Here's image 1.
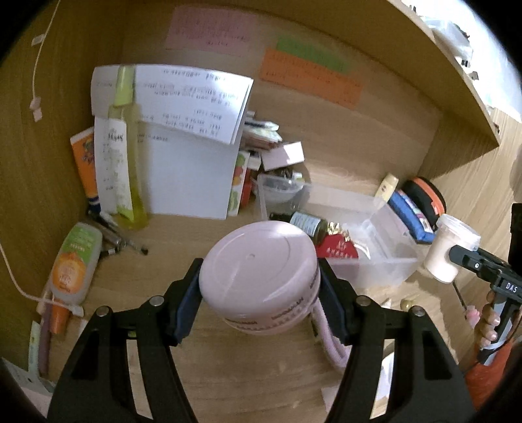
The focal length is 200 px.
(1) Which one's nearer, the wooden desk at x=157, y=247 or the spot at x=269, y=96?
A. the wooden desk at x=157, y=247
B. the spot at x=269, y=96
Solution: A.
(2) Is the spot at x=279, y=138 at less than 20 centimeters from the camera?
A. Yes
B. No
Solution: B.
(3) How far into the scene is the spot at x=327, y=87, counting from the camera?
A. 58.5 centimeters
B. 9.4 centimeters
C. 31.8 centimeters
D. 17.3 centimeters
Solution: C.
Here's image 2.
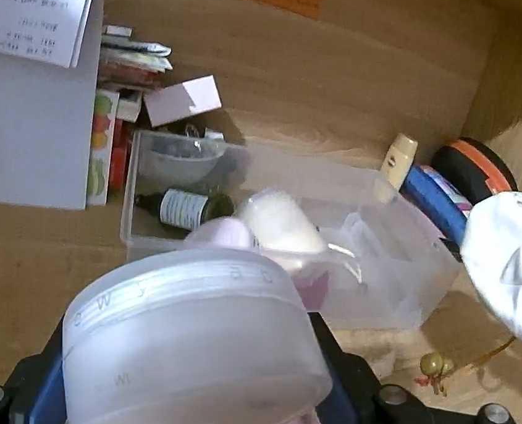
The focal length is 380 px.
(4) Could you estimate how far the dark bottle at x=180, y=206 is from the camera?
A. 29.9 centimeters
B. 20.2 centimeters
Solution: A.
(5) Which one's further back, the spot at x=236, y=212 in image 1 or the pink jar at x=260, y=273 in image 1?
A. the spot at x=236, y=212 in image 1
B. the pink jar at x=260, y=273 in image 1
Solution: A.
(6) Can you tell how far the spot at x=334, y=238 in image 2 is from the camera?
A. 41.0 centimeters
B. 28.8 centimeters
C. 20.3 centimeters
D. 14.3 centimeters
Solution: A.
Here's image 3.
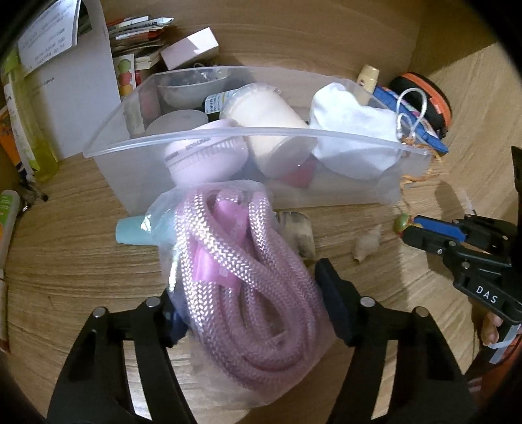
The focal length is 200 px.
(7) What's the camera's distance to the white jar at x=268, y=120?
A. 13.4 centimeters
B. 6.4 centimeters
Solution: A.
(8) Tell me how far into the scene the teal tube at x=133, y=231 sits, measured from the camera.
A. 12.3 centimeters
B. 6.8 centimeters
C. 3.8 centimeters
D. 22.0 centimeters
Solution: A.
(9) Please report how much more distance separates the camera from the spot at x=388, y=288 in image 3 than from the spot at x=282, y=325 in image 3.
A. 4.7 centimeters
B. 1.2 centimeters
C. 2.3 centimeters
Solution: A.
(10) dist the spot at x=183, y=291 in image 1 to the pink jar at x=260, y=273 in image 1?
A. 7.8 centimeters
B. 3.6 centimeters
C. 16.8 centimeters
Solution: B.
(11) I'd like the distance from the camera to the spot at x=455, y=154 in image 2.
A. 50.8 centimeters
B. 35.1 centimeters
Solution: A.
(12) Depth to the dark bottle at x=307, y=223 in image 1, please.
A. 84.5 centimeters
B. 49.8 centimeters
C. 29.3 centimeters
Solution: C.
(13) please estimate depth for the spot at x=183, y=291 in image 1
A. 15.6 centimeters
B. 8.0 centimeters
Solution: B.
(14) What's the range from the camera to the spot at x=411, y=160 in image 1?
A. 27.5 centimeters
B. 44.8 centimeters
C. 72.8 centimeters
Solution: B.
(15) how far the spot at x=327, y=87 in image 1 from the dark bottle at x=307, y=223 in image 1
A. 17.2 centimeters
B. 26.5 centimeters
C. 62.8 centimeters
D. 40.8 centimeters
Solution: B.
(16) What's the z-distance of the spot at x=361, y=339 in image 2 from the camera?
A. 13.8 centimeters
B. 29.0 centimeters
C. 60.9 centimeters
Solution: B.
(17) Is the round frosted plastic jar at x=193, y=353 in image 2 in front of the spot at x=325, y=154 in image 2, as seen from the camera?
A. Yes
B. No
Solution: A.
